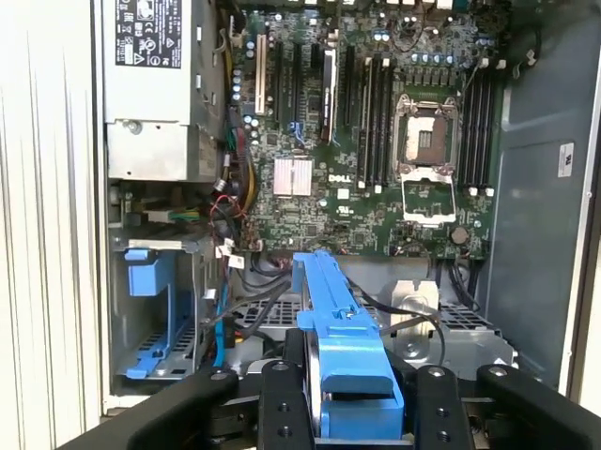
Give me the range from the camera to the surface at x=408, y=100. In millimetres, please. The depth is 448 mm.
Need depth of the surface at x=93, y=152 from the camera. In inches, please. 12 in from the camera.
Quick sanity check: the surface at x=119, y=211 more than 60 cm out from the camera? No.
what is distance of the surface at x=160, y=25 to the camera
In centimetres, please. Around 29 cm.
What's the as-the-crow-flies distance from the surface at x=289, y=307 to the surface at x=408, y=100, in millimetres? They're about 290 mm apart.
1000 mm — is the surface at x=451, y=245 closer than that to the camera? Yes.
